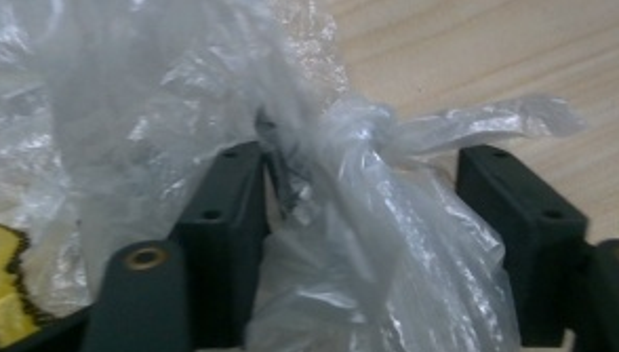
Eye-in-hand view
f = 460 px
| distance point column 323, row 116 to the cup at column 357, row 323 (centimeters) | Not in view |
| the bag at column 144, row 53 depth (centimeters) | 12.3 |
| point column 184, row 11 to point column 535, row 104 straight line (centimeters) | 10.1 |
